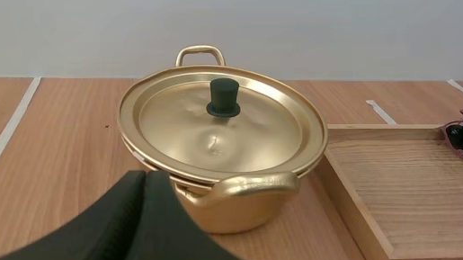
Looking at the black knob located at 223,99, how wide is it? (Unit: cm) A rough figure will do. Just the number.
2
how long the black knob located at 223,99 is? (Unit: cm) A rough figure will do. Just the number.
3
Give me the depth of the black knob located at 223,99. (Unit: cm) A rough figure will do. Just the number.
27
